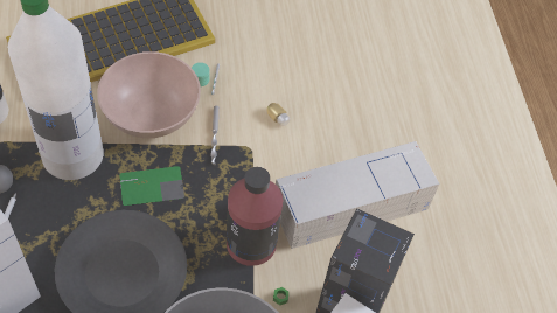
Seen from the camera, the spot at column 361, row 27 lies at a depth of 132.8 cm.
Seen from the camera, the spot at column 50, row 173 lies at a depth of 113.0 cm.
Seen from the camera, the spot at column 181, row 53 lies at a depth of 126.8 cm.
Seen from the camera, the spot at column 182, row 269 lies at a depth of 104.2 cm.
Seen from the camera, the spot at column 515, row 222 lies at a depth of 114.2 cm.
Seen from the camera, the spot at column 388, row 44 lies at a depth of 131.1 cm.
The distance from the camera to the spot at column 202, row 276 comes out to 106.0 cm.
